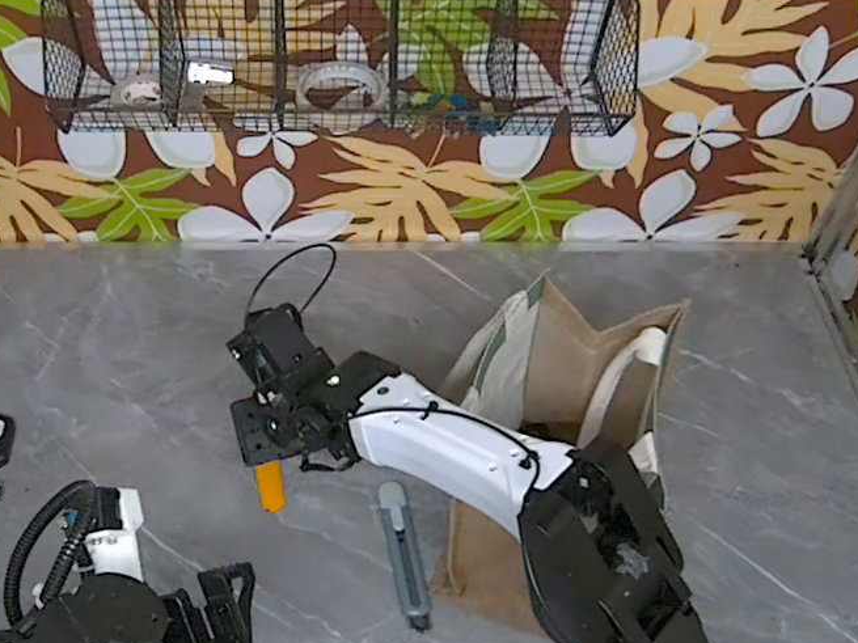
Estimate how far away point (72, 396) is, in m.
1.09
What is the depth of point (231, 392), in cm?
109.4
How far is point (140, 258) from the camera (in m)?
1.23
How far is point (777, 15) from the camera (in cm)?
100.6
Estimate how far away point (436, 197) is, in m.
1.21
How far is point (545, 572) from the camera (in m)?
0.61
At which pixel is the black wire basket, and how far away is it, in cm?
(414, 28), 98.2 cm
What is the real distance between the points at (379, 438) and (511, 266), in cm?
55.5
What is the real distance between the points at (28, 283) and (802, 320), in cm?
95.2
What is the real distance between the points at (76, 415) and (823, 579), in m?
0.79
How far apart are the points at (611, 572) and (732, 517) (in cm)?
43.5
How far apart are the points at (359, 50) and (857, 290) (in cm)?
70.8
